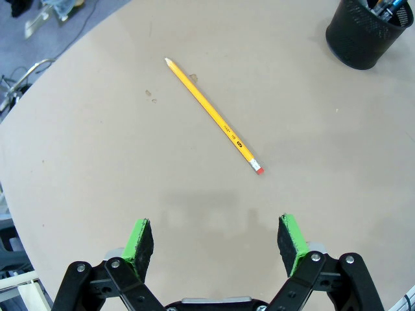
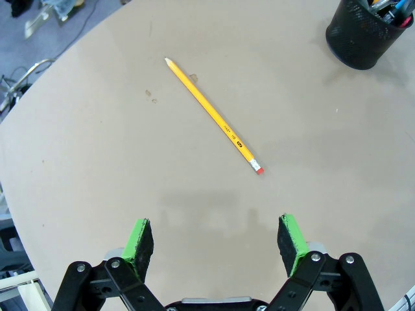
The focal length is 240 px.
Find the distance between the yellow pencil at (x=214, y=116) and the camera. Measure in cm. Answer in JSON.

{"estimate_cm": 25.1}

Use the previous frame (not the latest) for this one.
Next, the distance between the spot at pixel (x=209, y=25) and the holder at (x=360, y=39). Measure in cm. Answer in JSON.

{"estimate_cm": 18.6}

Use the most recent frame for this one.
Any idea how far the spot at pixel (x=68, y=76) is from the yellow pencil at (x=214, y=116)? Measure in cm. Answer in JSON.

{"estimate_cm": 23.3}

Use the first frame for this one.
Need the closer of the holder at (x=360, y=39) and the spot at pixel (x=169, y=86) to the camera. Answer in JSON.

{"estimate": "holder at (x=360, y=39)"}

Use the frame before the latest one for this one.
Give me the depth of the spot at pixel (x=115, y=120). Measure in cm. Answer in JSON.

{"estimate_cm": 27.3}

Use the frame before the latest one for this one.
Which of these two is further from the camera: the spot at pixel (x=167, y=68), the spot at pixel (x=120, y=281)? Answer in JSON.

{"estimate": "spot at pixel (x=167, y=68)"}

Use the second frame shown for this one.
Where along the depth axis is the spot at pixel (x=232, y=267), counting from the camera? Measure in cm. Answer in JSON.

{"estimate_cm": 23.3}

